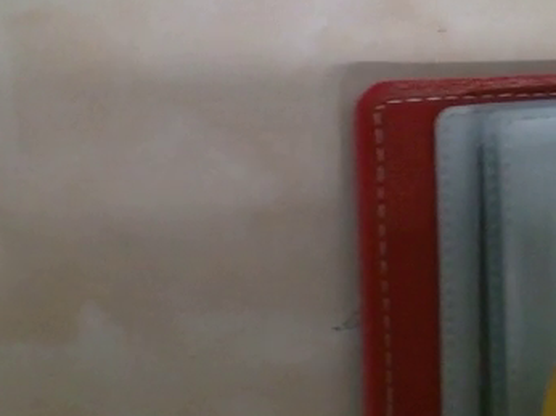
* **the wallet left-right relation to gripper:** Right
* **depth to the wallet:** 10.1 centimeters
